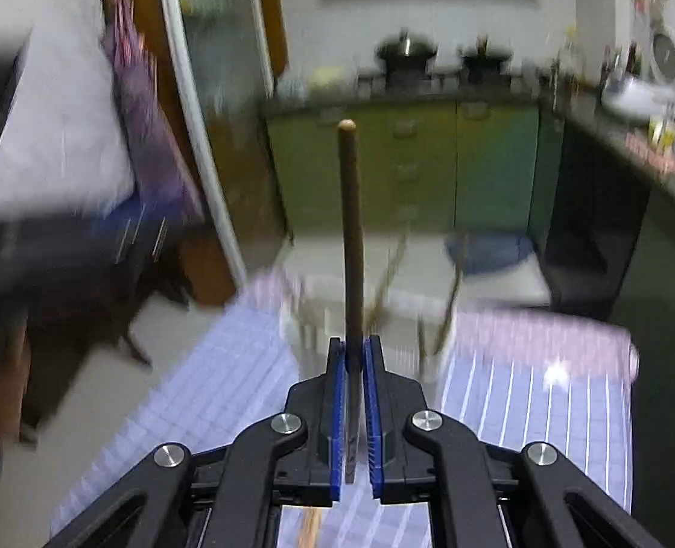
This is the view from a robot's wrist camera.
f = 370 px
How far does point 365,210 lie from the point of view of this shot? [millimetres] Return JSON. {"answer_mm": 1856}
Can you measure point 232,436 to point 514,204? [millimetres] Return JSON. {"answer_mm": 1741}
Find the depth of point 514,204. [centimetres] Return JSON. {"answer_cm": 170.1}
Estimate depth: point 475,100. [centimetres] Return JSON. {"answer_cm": 141.5}
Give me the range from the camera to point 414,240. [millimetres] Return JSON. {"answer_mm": 1930}
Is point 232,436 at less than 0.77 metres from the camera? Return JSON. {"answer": true}
